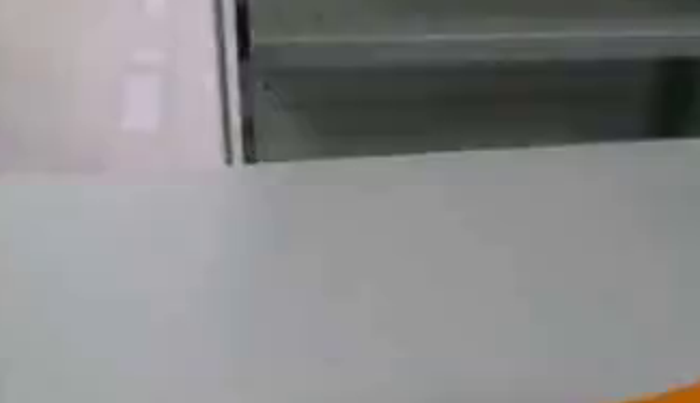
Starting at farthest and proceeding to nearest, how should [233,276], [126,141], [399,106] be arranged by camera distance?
1. [126,141]
2. [399,106]
3. [233,276]

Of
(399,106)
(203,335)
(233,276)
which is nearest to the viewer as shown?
(203,335)

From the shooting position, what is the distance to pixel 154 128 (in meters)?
1.593

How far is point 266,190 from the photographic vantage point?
0.445m

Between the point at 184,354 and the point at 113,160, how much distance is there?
140.0cm

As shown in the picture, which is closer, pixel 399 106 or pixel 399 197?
pixel 399 197

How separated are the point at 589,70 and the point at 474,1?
369 millimetres

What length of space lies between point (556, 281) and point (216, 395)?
181mm

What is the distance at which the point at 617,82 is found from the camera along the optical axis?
4.956 feet

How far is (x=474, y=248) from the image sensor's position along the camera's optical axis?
383mm

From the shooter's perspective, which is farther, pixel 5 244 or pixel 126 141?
pixel 126 141

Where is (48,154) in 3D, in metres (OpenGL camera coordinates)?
(-0.664, 0.101, -1.591)

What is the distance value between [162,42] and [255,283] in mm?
1276

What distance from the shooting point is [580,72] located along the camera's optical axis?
4.848ft

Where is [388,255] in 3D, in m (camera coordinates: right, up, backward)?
(0.021, -0.029, -0.377)

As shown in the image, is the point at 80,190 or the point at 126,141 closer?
the point at 80,190

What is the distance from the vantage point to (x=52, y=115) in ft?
5.119

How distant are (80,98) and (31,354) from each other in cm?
136.0

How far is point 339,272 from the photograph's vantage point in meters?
0.360

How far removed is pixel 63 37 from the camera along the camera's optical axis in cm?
149.6

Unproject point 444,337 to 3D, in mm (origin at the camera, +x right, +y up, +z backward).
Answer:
(42, -61, -312)

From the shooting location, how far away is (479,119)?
4.859ft

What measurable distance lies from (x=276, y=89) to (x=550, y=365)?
1.133m
